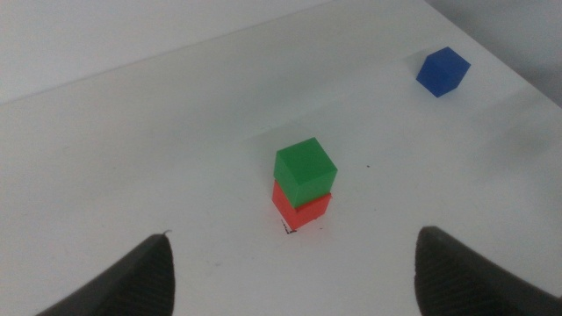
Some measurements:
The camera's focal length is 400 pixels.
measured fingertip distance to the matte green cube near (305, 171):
303 mm
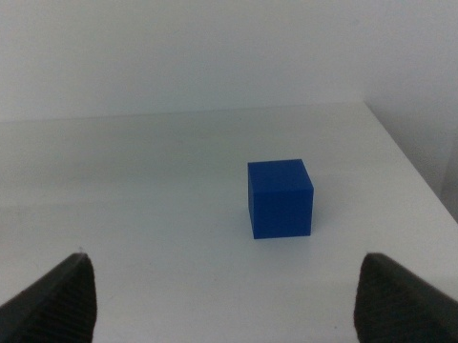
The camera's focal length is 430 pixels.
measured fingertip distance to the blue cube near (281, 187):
249 mm
